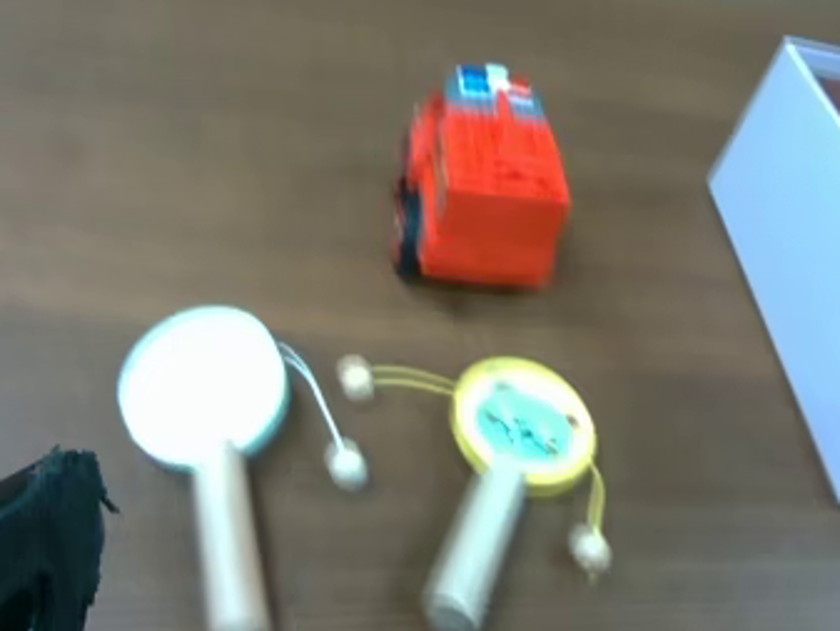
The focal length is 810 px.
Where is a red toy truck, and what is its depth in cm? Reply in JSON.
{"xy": [479, 193], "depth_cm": 28.7}
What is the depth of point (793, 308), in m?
0.347
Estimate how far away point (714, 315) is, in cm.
36.6
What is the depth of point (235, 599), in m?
0.211
